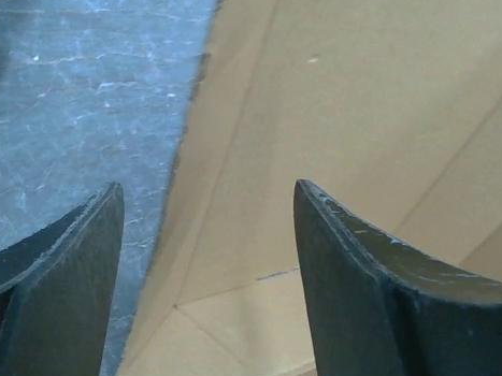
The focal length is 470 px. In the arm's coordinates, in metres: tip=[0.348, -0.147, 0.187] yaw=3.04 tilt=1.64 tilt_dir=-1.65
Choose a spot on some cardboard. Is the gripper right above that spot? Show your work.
Cardboard: at (432, 66)
Where the gripper would land: (138, 363)
Error right in the picture ≈ 0.115 m
Error up in the picture ≈ 0.096 m
Picture right, in the arm's axes = (cos(yaw), sin(yaw)) = (cos(3.04), sin(3.04)) = (-0.995, 0.101)
Picture up, in the arm's axes = (-sin(yaw), cos(yaw)) = (-0.101, -0.995)
Move = error right × picture right + error up × picture up = 0.115 × (-0.995, 0.101) + 0.096 × (-0.101, -0.995) = (-0.124, -0.084) m
Goal = tip + move = (0.348, -0.147) + (-0.124, -0.084) = (0.224, -0.231) m
Length of the move = √((-0.124)² + (-0.084)²) = 0.150 m
Lined up (within 0.02 m)? 0.150 ≥ 0.02, so no
